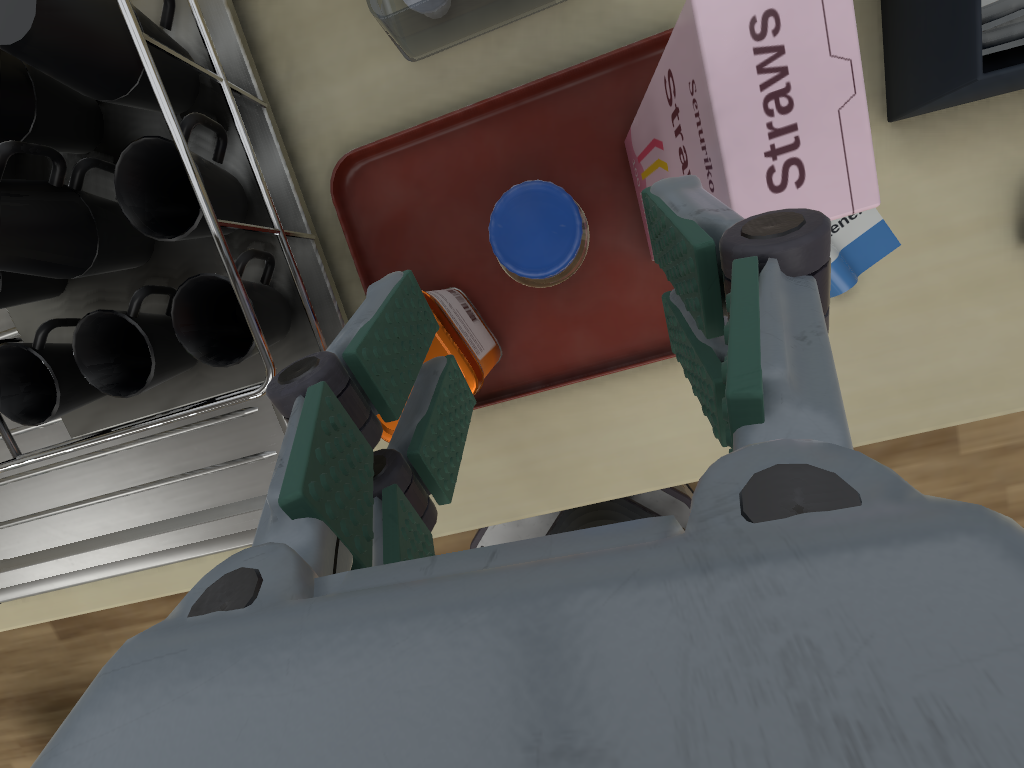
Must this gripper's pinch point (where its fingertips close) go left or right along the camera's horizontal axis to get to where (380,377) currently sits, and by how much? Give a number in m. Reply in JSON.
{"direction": "left", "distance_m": 0.039}

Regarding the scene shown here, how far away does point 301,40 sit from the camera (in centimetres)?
35.8

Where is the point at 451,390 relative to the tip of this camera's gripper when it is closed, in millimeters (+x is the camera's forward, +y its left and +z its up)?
(13, 28, -15)

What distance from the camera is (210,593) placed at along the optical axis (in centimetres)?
5.1

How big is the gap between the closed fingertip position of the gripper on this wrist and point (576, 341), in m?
0.260

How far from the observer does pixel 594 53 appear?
338 millimetres

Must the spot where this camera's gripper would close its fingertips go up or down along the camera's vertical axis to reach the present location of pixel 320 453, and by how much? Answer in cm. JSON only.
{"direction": "down", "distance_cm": 2.4}

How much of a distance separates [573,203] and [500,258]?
4.5 cm

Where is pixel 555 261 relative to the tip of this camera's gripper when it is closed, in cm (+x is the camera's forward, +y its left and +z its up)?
(11.1, -1.3, 4.9)

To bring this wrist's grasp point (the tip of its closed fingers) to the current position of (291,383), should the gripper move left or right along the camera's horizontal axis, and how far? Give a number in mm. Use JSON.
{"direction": "left", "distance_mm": 53}

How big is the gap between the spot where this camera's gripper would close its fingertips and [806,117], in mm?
130

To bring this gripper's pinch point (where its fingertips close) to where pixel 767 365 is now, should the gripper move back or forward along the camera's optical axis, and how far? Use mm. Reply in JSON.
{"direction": "back", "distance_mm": 76}

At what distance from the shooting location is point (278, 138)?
0.361 metres

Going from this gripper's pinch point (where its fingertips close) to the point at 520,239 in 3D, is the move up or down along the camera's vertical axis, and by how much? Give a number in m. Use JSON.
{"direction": "up", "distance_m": 0.060}

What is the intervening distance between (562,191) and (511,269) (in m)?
0.045

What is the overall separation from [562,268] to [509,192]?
4.6cm

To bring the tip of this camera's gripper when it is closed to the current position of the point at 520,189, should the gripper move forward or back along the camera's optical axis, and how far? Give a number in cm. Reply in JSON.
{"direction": "forward", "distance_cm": 10.4}

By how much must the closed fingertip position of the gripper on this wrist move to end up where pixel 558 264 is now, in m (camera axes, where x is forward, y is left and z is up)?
(0.110, -0.014, 0.047)

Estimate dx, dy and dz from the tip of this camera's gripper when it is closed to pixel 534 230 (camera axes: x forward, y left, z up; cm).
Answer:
(10.8, -0.2, 6.4)

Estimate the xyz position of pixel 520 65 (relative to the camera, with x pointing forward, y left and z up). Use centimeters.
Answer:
(34.5, -0.6, 23.5)
